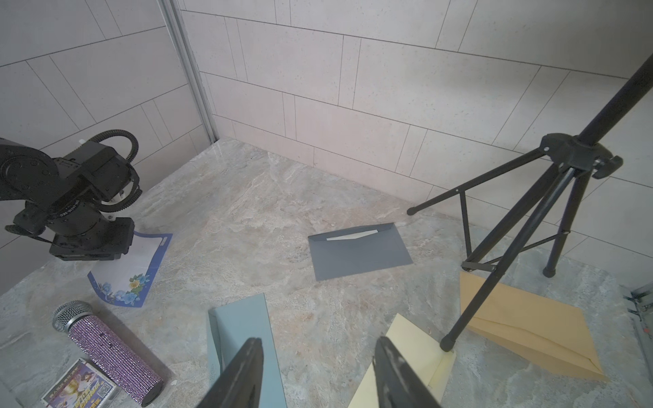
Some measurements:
width of the dark grey envelope at pixel x=377, y=251 in scene	11.0 centimetres
the dark grey envelope at pixel x=377, y=251 long side	22.1 centimetres
